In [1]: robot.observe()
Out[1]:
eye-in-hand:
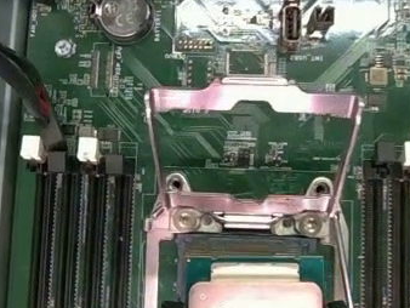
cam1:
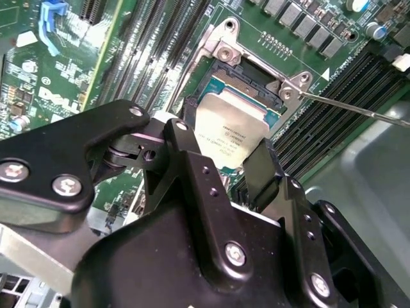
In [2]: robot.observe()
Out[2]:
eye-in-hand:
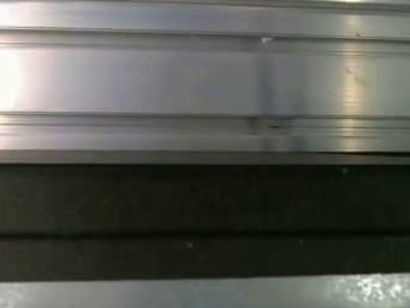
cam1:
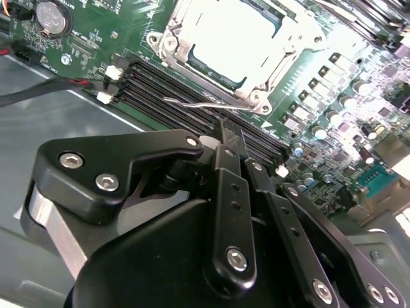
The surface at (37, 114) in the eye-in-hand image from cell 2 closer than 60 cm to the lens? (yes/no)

yes

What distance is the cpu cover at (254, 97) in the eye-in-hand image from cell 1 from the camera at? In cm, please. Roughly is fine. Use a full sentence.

In camera coordinates, the cpu cover at (254, 97) in the eye-in-hand image from cell 1 has a depth of 13 cm.

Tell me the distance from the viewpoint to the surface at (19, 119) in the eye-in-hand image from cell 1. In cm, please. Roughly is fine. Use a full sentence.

The photo places the surface at (19, 119) in the eye-in-hand image from cell 1 at a depth of 19 cm.

